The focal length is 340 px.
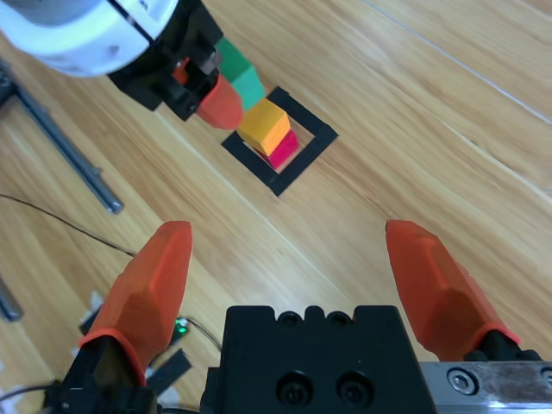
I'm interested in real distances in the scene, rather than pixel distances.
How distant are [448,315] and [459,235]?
0.28 metres

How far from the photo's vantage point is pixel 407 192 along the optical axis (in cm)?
37.0

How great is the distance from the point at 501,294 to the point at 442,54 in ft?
0.90

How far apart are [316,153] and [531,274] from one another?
25.4 cm

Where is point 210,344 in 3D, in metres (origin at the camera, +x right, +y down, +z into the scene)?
(-0.074, 0.146, 0.378)

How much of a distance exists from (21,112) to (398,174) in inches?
21.02

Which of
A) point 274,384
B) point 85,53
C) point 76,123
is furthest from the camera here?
point 76,123

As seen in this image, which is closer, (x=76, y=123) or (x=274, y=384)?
(x=274, y=384)

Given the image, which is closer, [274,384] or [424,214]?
[274,384]

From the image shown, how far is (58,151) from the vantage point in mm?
465

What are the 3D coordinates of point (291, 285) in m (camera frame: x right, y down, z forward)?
(0.017, 0.079, 0.374)

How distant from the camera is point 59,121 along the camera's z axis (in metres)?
0.47

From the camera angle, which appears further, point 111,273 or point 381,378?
point 111,273

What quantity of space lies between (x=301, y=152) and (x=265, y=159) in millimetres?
44

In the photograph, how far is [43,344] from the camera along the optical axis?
414mm

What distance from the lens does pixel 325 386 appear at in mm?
65

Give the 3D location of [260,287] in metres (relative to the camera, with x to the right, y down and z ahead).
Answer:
(-0.018, 0.082, 0.380)

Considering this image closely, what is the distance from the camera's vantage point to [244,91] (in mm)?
257

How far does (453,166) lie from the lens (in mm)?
366

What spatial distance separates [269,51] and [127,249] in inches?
12.22

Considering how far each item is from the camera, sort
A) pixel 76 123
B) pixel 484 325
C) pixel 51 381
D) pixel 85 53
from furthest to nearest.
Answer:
pixel 76 123, pixel 51 381, pixel 85 53, pixel 484 325

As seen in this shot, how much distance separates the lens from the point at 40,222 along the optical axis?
449mm

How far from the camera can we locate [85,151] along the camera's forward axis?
1.501ft
